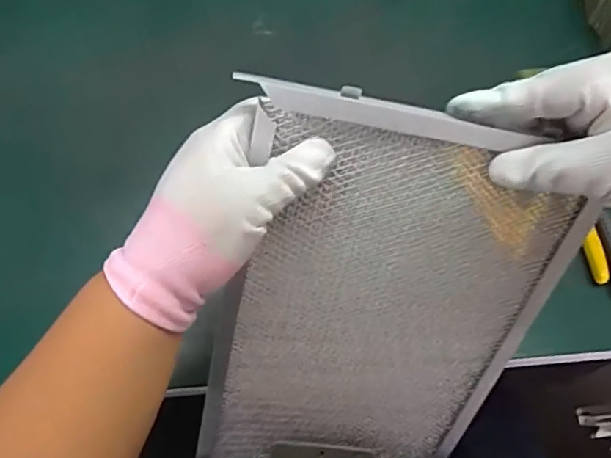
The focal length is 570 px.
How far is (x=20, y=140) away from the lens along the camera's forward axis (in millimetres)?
574

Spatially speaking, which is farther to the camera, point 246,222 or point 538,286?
point 538,286

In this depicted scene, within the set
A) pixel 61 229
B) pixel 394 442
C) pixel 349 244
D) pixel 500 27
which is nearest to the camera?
pixel 349 244

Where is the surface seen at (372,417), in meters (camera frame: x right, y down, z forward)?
(0.054, 0.151, 0.458)

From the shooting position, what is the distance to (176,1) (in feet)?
2.090

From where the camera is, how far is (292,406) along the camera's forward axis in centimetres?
44.1

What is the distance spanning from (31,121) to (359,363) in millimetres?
421

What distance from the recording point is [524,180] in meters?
0.313

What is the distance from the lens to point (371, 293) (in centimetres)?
37.6

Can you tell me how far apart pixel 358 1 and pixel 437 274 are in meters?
0.405

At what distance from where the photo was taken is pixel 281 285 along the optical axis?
1.202 ft

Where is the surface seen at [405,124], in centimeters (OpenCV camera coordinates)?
(5.2, -5.4, 31.2)

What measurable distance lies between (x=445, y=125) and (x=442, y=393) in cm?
22.1

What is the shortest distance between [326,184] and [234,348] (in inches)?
5.48

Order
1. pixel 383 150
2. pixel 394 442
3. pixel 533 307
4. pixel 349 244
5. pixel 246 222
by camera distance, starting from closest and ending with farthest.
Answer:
pixel 246 222 → pixel 383 150 → pixel 349 244 → pixel 533 307 → pixel 394 442

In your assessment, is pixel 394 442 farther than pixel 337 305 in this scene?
Yes

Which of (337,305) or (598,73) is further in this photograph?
(337,305)

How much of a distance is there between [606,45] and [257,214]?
1.740 ft

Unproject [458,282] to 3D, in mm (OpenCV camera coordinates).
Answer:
(96, 35, 374)

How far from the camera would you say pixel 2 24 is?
59.1 centimetres

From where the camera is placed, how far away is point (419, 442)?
1.547 ft

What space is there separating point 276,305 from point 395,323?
8.3 cm

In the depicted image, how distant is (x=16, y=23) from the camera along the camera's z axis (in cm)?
59.7
